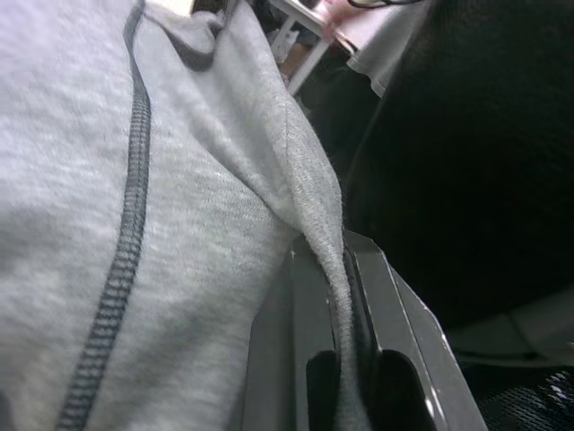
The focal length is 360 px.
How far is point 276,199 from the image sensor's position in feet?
0.311

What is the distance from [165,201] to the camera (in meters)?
0.091

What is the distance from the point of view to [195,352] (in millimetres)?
76

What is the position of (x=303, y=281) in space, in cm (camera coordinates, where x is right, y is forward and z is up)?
(0.3, 7.0, -1.3)

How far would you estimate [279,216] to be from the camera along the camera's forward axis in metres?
0.095

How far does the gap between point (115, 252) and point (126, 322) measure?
1.5cm

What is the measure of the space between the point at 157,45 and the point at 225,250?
115 millimetres

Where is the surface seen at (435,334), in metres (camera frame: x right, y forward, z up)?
(0.027, 0.064, -0.021)

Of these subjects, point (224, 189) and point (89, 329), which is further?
point (224, 189)

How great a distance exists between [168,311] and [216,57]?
0.122 meters

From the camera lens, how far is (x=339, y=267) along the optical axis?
0.073 metres

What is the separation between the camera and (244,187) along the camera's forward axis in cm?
10.0

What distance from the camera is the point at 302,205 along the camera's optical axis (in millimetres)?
83

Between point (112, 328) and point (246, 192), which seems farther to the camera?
point (246, 192)

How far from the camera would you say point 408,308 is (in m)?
0.067

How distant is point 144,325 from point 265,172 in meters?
0.050

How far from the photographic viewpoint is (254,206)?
9.7cm

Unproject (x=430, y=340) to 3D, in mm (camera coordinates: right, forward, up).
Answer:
(25, 62, -22)

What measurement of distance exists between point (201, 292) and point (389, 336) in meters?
0.041
